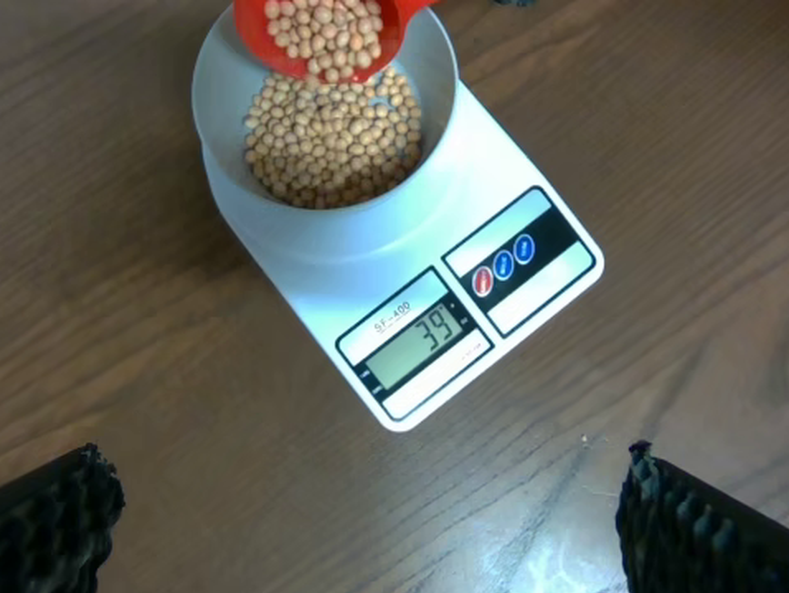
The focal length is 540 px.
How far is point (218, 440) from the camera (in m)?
0.299
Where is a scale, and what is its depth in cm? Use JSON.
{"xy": [421, 275], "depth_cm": 28.7}
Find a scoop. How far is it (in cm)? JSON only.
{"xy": [253, 32], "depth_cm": 21.2}
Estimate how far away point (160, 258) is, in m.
0.316
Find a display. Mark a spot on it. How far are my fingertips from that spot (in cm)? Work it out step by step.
Where the fingertips would meet: at (367, 488), depth ≈ 9.5 cm
Display: at (436, 329), depth ≈ 28.6 cm
Forward = object depth - fingertip depth = 28.6 - 9.5 = 19.1 cm
Right of the fingertips ≈ 3.5 cm
Down from the fingertips ≈ -1.7 cm
Distance = sqrt(forward^2 + right^2 + down^2) = sqrt(19.1^2 + 3.5^2 + (-1.7)^2) = 19.5 cm
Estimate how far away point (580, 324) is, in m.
0.301
